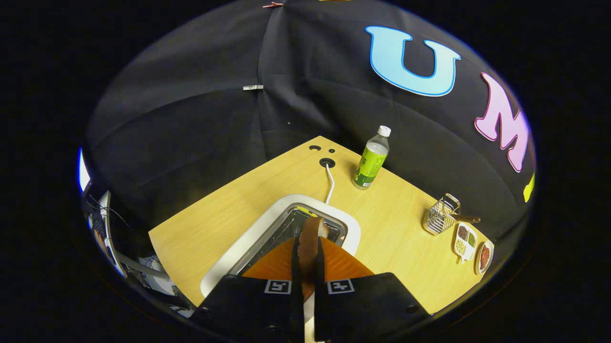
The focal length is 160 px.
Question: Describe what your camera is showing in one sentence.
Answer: A fisheye view shows my gripper over a light wooden table holding a bottle and a few other items, with black cloth behind it decorated with large colourful letters.

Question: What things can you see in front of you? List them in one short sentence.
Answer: I can see a wooden table, a bottle, a small metal basket, a white-rimmed appliance with a cord, small food containers, a black cloth wall and large letters.

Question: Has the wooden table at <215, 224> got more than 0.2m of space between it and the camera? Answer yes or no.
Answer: Yes.

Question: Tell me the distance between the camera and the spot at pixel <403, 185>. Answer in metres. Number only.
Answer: 0.495

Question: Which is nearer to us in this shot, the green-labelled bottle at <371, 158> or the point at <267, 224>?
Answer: point at <267, 224>

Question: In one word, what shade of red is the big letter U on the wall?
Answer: Blue

